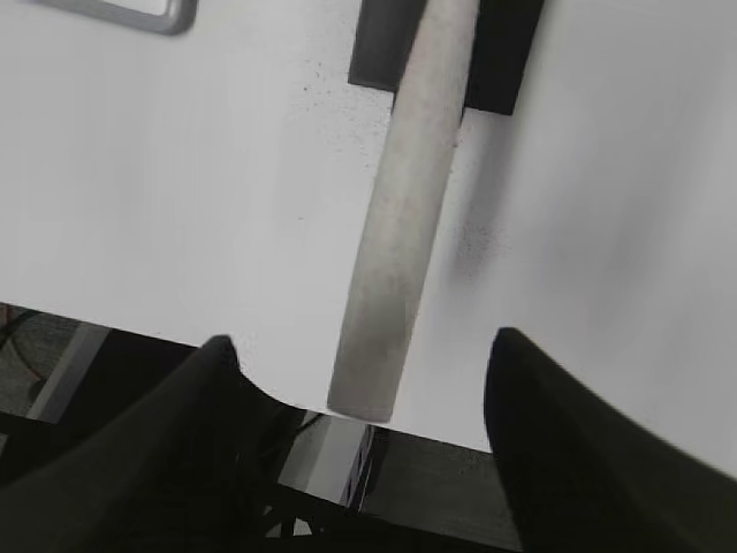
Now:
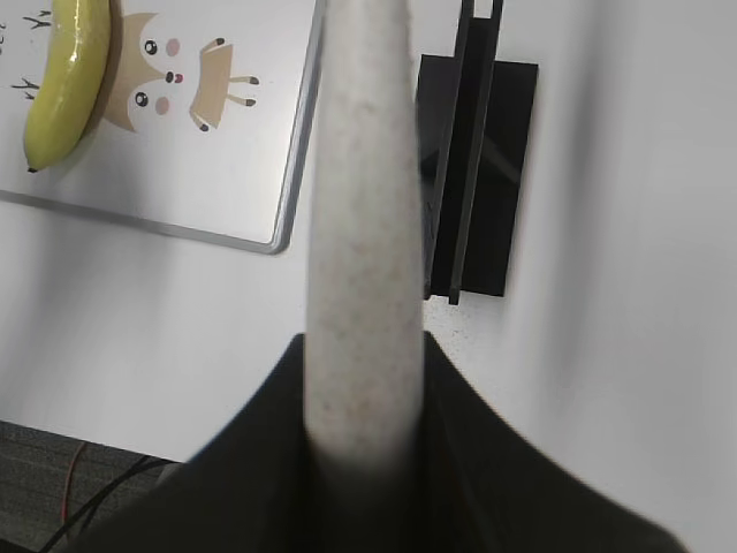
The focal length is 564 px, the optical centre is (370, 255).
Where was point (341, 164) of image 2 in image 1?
moved
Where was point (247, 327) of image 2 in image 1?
[138, 145]
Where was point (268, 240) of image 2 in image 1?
[162, 12]
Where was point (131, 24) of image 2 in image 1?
out of view
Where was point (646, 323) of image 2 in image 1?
[706, 159]
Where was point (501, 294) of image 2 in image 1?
[510, 113]
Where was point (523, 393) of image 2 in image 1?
[519, 248]
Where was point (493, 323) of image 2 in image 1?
[490, 153]
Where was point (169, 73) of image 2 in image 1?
out of view
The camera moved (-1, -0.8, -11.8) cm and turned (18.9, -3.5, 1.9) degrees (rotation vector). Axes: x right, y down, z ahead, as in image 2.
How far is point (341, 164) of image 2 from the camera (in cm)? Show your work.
In image 1: it moved, so can't triangulate
Estimated depth ~ 8.4 cm
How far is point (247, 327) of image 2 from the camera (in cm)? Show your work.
In image 1: (138, 145)
Lens distortion: small
Without the rotation = (138, 145) rotated by (-18.9, 3.5, -1.9) degrees = (179, 340)
Parallax in x = 179 - 247 = -68 px
Pixels from centre = 179 - 370 = -191 px
Depth = (focal length * move right - pixels from centre * move ahead) / parallax = (564 * (-1) - (-191) * (-11.8)) / (-68) = (-564 - 2253.8) / (-68) = -2817.8 / (-68) = 41.4 cm
